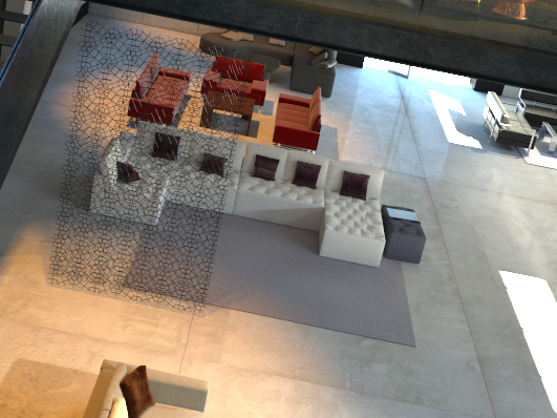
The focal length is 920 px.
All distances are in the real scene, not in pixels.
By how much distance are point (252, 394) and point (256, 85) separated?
30.2 ft

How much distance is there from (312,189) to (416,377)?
4009 mm

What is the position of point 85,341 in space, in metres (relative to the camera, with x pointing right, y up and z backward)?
(-2.10, -1.43, -10.15)

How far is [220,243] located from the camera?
12834 millimetres

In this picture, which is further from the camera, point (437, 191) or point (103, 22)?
point (103, 22)

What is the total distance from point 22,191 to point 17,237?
137 cm

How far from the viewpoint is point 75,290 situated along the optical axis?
433 inches

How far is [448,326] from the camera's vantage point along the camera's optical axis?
12.1 m

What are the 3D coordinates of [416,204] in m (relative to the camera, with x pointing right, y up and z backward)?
(2.30, 0.10, -15.54)

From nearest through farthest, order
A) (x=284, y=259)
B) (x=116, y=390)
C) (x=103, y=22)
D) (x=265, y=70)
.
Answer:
(x=116, y=390) < (x=284, y=259) < (x=265, y=70) < (x=103, y=22)

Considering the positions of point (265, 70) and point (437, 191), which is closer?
point (437, 191)

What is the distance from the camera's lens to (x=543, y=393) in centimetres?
1115

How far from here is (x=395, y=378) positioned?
10.8 meters

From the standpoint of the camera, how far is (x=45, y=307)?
34.7 ft

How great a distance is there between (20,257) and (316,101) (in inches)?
289

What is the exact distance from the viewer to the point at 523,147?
19.0 metres

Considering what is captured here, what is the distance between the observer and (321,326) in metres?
11.4

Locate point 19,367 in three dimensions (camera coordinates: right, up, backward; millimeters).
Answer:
(-2645, -1598, -9519)

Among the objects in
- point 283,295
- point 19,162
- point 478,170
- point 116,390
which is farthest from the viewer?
point 478,170

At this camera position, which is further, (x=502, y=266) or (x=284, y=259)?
(x=502, y=266)

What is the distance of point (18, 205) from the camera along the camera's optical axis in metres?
12.6

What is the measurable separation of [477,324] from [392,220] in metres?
2.07

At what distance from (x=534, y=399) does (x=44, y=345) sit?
5556 mm
